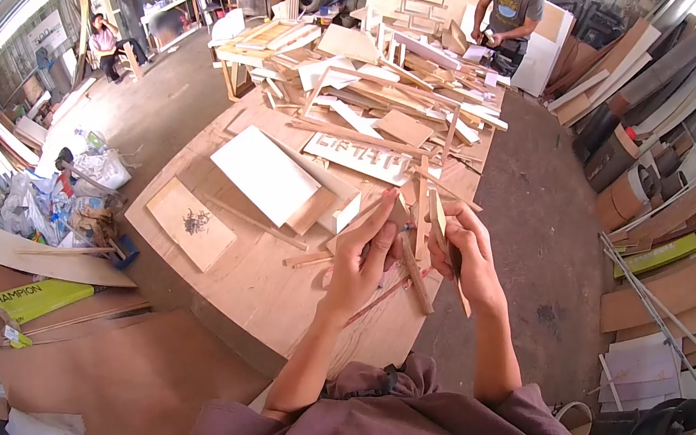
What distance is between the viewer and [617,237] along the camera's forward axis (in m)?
1.52

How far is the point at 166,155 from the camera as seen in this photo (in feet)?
6.80

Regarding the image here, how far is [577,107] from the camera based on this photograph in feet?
6.83

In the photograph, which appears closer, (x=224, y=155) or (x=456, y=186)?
(x=224, y=155)

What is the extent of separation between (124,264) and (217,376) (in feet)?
3.65

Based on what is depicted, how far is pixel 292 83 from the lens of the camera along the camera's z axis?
126.5cm

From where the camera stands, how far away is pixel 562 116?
2297 mm

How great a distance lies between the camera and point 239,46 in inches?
71.36

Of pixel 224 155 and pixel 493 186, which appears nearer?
pixel 224 155

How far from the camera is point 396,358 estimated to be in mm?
704

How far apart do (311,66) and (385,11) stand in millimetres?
2260

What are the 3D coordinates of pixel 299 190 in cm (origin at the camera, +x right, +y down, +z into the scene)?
(-16.0, -8.9, 91.1)

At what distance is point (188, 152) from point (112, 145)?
1755mm

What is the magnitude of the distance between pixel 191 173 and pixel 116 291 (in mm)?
1246

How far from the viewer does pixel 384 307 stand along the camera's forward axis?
79.4 cm

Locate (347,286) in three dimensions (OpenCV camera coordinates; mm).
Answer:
(-2, 79, 318)

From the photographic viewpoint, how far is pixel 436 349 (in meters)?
1.35

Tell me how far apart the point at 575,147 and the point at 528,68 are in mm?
1171

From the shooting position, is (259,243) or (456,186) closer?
(259,243)

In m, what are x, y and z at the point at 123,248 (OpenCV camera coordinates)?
(-1.541, 0.210, 1.464)

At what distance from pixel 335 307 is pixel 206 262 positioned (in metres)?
0.67

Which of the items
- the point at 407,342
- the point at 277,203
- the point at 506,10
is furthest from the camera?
the point at 506,10

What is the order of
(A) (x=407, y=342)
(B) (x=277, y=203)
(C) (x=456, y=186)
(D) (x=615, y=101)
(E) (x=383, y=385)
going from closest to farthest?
(E) (x=383, y=385) → (A) (x=407, y=342) → (B) (x=277, y=203) → (C) (x=456, y=186) → (D) (x=615, y=101)
